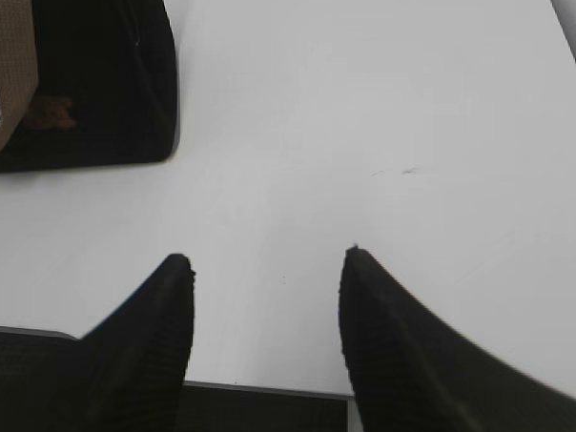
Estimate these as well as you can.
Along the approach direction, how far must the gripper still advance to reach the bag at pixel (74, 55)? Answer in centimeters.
That'd be 22.4 centimeters.
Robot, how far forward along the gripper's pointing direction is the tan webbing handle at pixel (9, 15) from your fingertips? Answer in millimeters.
Estimated 197 millimeters.
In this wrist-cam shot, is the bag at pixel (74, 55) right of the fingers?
No
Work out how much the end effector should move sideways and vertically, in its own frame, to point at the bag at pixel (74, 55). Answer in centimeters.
To center the bag at pixel (74, 55) on the tool axis, the gripper moves 12.3 centimeters to the left and 2.6 centimeters up.
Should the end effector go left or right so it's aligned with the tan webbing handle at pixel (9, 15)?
Pretty sure it's left.
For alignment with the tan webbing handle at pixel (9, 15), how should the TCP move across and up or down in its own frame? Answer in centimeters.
You'd move 14.7 centimeters to the left and 5.3 centimeters up.
